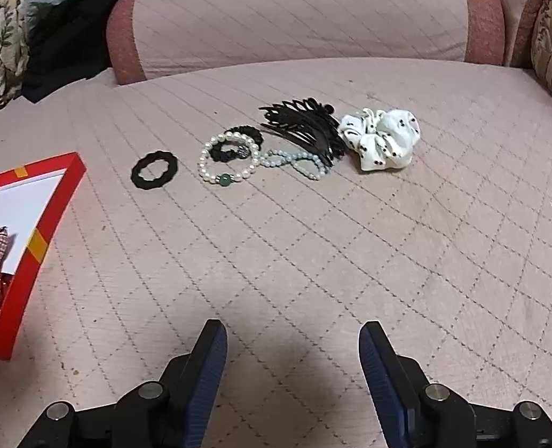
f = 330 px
Estimate, in the real 3D scene, the distance from the spot at pixel (331,235) to the spot at pixel (281,48).
1: 42.6 cm
2: 91.7 cm
1
does the spot at pixel (318,25) exceed 20 cm in distance from the camera
1: Yes
2: No
1
distance camera the spot at pixel (281,48)
1: 53.4 cm
2: 97.2 cm
1
So how far away from us is the spot at pixel (71,83) in this picture?
1: 30.7 cm
2: 60.4 cm
3: 15.6 cm
4: 7.9 cm
2
What distance is there between the spot at pixel (481,364) and the spot at pixel (71,83)?
1: 86.1 cm
2: 142.9 cm
3: 237.0 cm
4: 393.1 cm
1
In this photo, does the spot at pixel (138,115) lie less than 30 cm from the point the shot was taken from?
1: No
2: Yes
1
Say which is more distant from the camera: the spot at pixel (331,235) or the spot at pixel (481,364).
1: the spot at pixel (481,364)
2: the spot at pixel (331,235)
2
